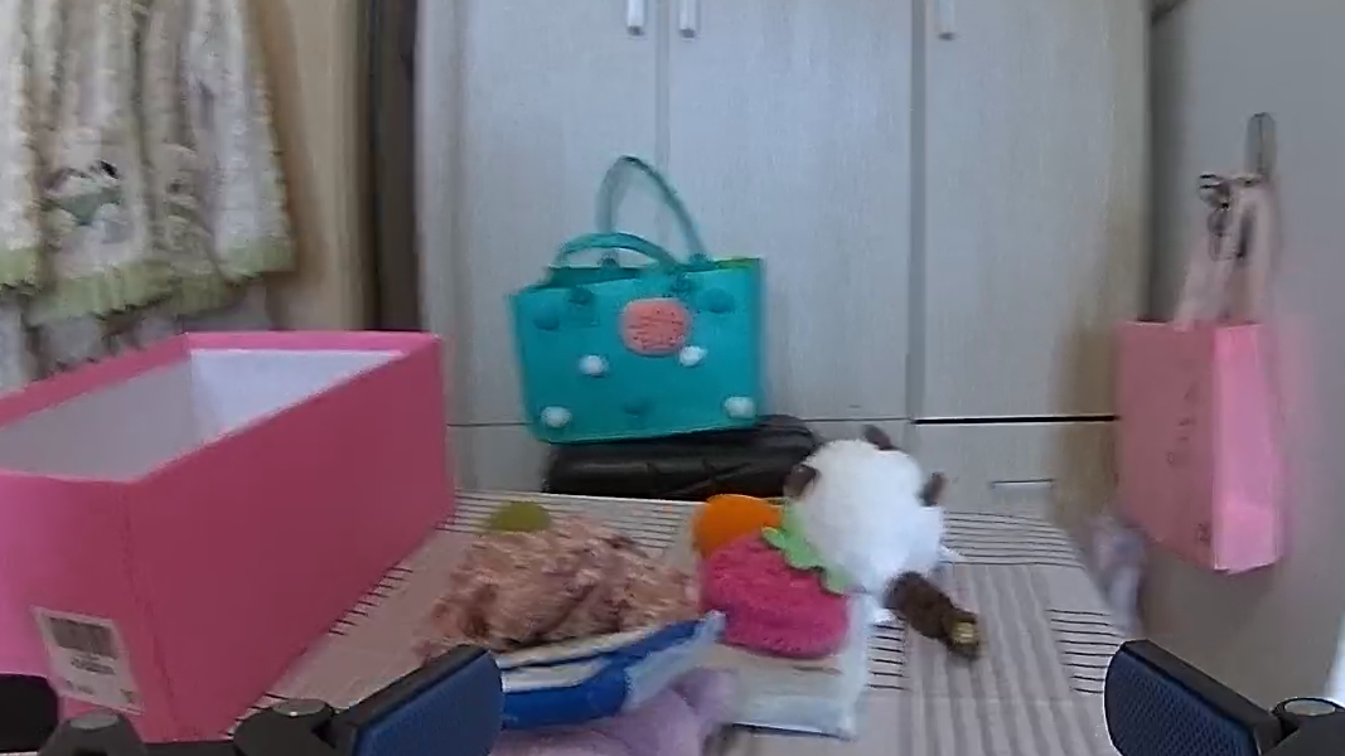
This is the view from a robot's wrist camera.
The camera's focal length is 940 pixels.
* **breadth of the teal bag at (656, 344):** 0.292m.
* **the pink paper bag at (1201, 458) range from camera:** 0.920m.
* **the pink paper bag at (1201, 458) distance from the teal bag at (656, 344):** 0.613m.
